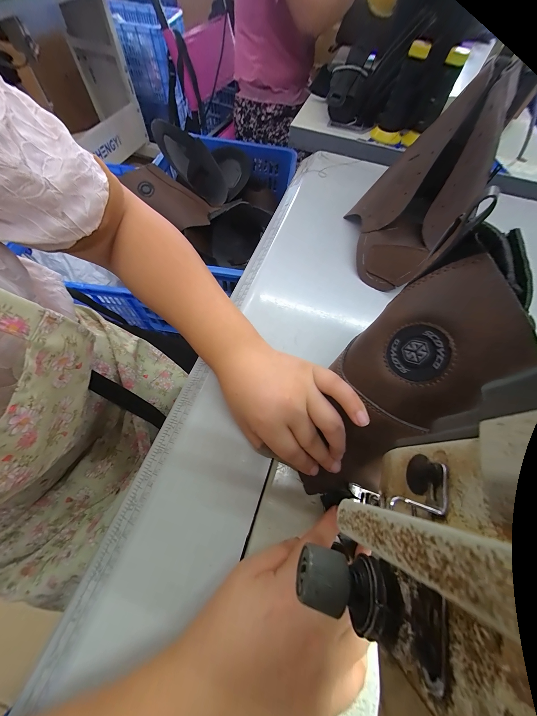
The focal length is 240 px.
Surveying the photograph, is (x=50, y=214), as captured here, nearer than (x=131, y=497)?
Yes

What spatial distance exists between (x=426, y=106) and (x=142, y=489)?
30.12 inches

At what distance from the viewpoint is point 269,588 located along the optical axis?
15.4 centimetres

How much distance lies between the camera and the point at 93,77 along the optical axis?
1.179m

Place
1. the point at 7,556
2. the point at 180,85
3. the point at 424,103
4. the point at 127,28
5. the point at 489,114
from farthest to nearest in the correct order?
the point at 127,28 > the point at 180,85 > the point at 424,103 > the point at 7,556 > the point at 489,114

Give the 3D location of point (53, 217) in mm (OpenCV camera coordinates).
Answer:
(-168, -110, 186)

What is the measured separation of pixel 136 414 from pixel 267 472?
0.228 meters

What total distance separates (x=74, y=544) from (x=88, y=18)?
1.933 m

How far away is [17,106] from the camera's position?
0.162 meters

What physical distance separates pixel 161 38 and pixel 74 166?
5.470ft

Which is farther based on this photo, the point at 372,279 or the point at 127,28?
the point at 127,28

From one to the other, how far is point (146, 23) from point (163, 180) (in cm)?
132.7

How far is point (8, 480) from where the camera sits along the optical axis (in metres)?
0.178

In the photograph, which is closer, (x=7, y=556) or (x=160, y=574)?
(x=160, y=574)

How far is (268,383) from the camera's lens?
0.186 m

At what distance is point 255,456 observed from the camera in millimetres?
231

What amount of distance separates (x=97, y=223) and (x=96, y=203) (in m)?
0.016

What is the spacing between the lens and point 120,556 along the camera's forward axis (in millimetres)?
196

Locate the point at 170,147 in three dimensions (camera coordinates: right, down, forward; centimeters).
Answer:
(-25.5, -54.5, 61.5)

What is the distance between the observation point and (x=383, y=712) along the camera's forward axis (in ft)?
0.267

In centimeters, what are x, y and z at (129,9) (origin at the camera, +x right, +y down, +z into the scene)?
(-68.4, -171.1, 116.4)

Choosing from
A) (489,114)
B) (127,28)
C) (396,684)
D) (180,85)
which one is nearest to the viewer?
(396,684)

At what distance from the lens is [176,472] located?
224 millimetres
